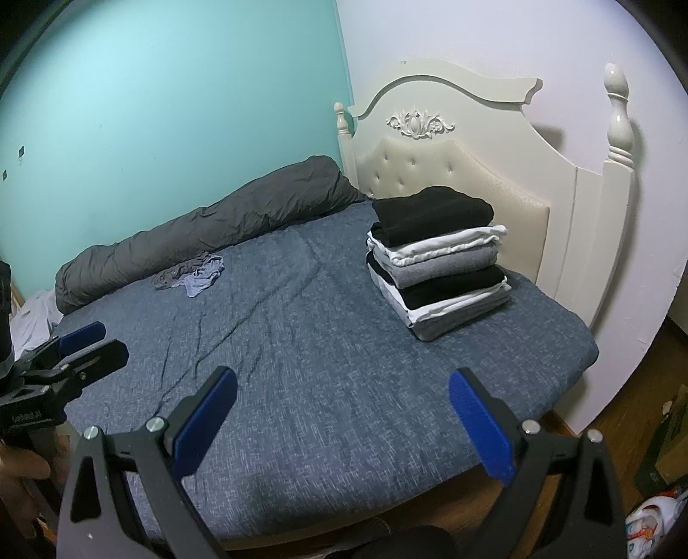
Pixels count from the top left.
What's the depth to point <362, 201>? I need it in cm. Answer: 126.7 cm or so.
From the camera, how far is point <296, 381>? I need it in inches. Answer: 20.1 in from the camera.
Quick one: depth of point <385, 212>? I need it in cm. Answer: Close to 53.3 cm.
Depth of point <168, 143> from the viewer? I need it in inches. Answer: 40.8 in, roughly.
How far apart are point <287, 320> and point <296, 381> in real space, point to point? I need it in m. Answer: About 0.212 m.
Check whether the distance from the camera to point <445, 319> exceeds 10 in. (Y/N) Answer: Y.
